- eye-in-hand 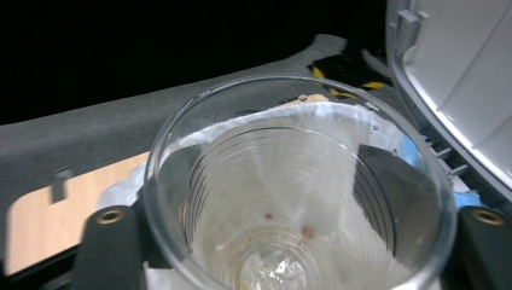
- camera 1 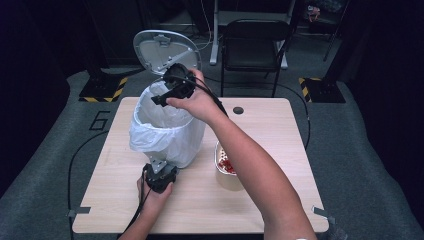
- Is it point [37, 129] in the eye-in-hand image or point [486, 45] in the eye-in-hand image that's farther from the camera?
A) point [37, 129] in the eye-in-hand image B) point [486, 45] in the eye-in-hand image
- A) point [37, 129] in the eye-in-hand image
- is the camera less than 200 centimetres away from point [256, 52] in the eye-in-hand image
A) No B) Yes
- B) Yes
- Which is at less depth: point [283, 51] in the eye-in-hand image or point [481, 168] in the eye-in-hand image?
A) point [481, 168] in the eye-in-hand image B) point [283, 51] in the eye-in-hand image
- A) point [481, 168] in the eye-in-hand image
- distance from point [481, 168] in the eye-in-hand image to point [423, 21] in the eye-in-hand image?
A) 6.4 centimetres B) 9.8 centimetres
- B) 9.8 centimetres
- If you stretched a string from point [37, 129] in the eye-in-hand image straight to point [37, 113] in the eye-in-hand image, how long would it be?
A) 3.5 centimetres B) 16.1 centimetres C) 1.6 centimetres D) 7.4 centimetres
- B) 16.1 centimetres
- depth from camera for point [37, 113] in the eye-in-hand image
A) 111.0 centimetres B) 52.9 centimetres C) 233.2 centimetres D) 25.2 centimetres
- A) 111.0 centimetres
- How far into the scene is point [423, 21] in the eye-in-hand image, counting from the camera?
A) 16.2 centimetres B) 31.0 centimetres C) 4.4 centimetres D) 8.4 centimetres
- A) 16.2 centimetres
